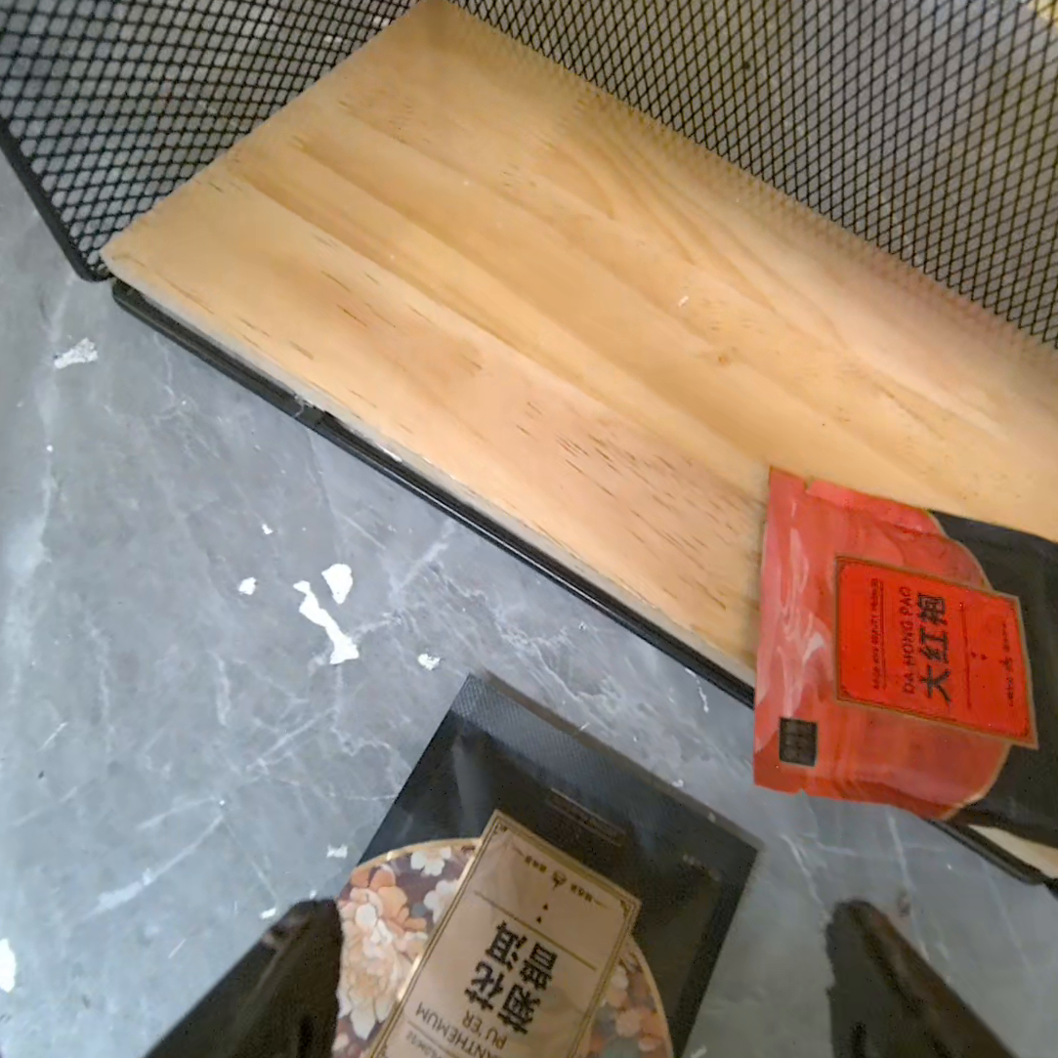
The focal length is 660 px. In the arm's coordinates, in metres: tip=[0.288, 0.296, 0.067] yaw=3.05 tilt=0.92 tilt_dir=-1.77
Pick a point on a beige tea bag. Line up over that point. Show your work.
Beige tea bag: pixel (508, 989)
Spot straight below the gripper: (546, 927)
Error right in the picture ≈ -0.007 m
Error up in the picture ≈ -0.010 m
Picture right, in the arm's axes = (cos(yaw), sin(yaw)) = (cos(3.05), sin(3.05)) = (-0.996, 0.091)
Picture up, in the arm's axes = (-sin(yaw), cos(yaw)) = (-0.091, -0.996)
Move = error right × picture right + error up × picture up = -0.007 × (-0.996, 0.091) + (-0.010) × (-0.091, -0.996) = (0.008, 0.009) m
Goal = tip + move = (0.288, 0.296) + (0.008, 0.009) = (0.296, 0.305) m
Distance to move = √(0.008² + 0.009²) = 0.012 m
Lined up before the move (within 0.02 m)? 0.012 < 0.02, so yes
